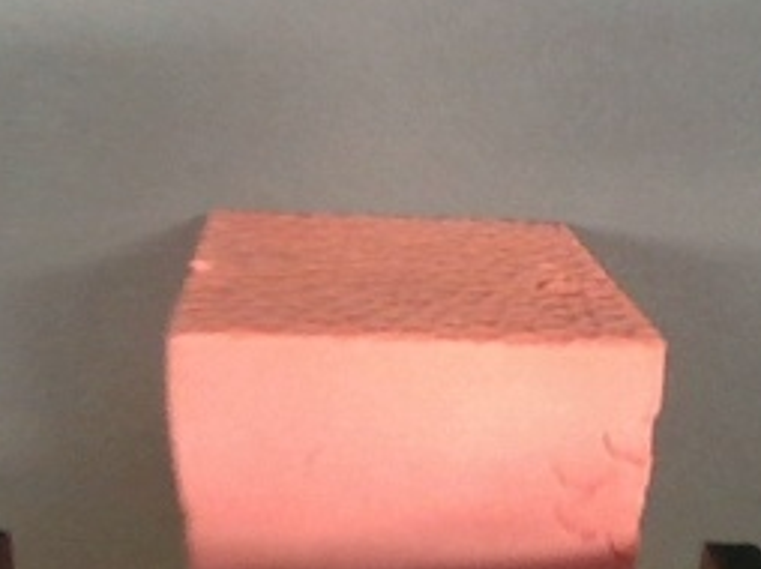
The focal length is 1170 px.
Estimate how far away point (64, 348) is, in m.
0.192
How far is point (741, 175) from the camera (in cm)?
19.7
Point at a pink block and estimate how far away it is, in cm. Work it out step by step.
Position in the image: (411, 402)
Endpoints: (181, 498), (642, 498)
Apparent span = 642 − 181 = 461 px
Real span ≈ 5.5 cm
Depth = focal length × real span ÷ apparent span = 1170 × 5.5 ÷ 461 = 14.0 cm
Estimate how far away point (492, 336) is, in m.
0.137
